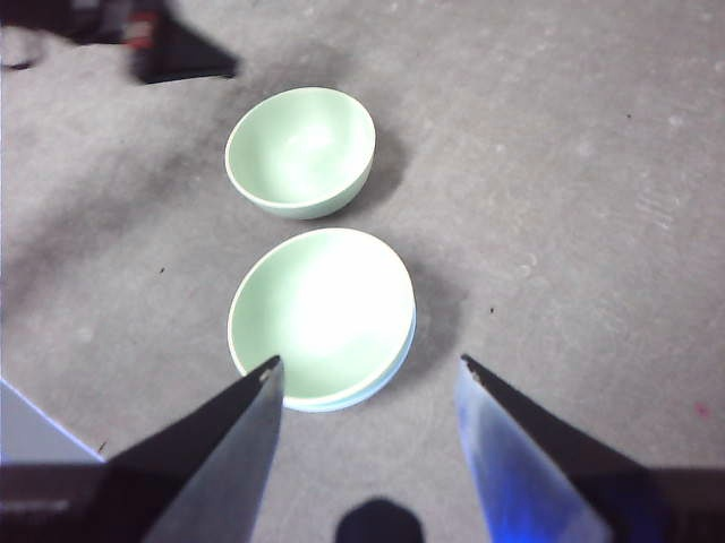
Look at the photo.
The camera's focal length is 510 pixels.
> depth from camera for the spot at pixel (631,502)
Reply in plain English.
In camera coordinates, the spot at pixel (631,502) has a depth of 6.2 cm.
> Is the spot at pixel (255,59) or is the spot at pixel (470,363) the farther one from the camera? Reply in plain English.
In terms of distance to the camera, between the spot at pixel (255,59) and the spot at pixel (470,363) the larger belongs to the spot at pixel (255,59).
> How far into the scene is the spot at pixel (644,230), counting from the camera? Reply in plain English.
Measured from the camera, the spot at pixel (644,230) is 42.5 cm away.
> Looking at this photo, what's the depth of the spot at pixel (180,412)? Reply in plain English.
Looking through the camera, the spot at pixel (180,412) is about 41.2 cm away.
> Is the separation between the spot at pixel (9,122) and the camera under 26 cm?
No.
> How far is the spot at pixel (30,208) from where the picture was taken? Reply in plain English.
The spot at pixel (30,208) lies at roughly 53.3 cm from the camera.
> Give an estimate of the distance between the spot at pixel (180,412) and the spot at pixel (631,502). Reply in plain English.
The distance from the spot at pixel (180,412) to the spot at pixel (631,502) is 40.5 cm.
